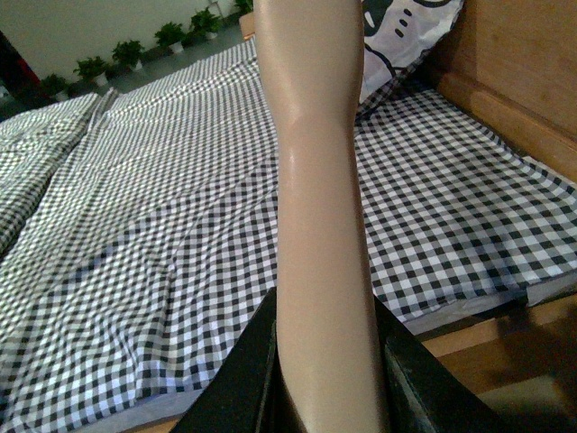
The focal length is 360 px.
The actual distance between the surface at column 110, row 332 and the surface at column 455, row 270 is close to 19 inches.
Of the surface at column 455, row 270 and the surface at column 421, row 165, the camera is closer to the surface at column 455, row 270.
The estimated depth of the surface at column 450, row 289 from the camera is 16 inches.
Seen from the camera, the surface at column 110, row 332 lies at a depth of 20 inches.
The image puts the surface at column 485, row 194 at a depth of 19 inches.
